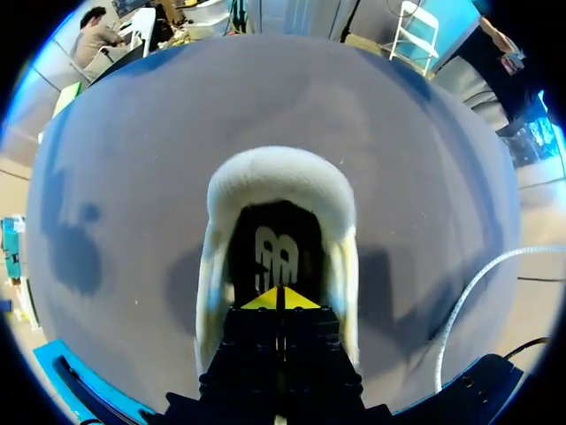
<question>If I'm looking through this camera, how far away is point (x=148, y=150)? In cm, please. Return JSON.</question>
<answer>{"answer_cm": 16.2}</answer>
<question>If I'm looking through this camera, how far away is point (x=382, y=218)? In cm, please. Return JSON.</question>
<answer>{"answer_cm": 16.7}</answer>
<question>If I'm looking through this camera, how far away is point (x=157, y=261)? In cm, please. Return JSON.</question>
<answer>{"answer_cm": 15.3}</answer>
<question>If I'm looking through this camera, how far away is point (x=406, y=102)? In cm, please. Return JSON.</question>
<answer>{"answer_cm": 18.6}</answer>
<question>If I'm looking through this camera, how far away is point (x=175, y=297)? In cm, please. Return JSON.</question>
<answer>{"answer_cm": 15.0}</answer>
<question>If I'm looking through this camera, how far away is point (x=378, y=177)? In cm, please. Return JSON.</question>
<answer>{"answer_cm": 17.1}</answer>
